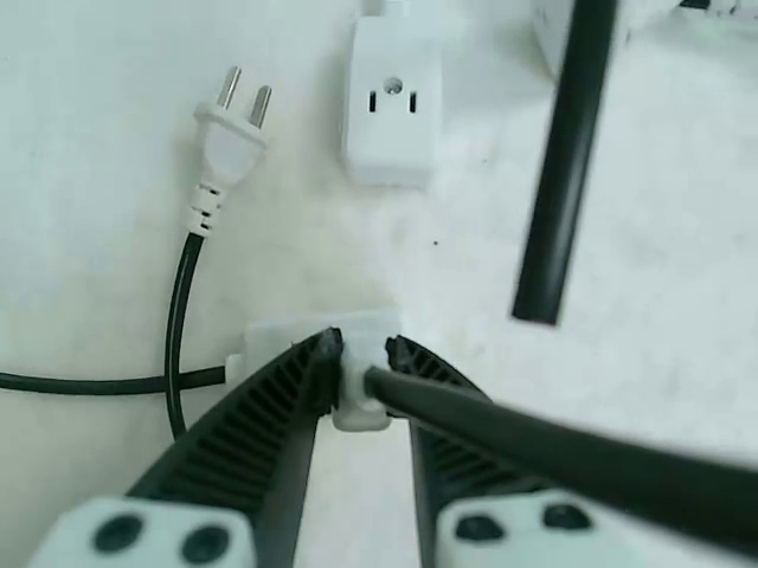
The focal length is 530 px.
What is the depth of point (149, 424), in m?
0.17
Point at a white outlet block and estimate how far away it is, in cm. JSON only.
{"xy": [391, 99], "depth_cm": 16.0}
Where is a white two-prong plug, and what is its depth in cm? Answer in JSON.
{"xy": [231, 129], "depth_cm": 16.5}
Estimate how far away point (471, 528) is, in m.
0.07
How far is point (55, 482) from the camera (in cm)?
16.3
